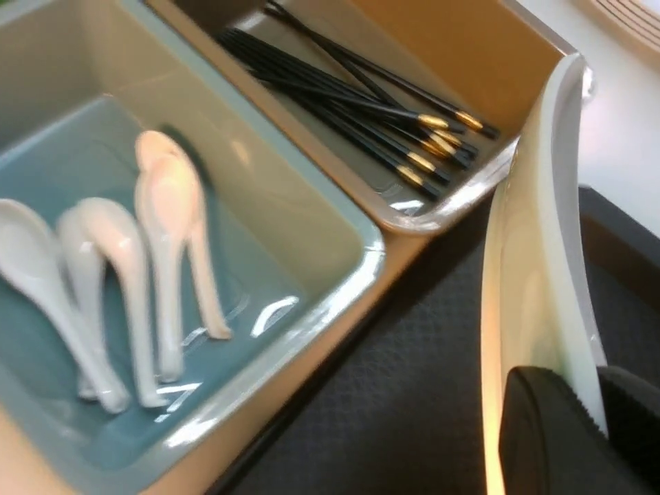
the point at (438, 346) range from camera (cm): 45.3
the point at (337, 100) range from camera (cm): 53.4
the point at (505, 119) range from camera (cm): 54.8
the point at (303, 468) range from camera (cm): 40.3
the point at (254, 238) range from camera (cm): 47.4
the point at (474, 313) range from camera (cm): 46.9
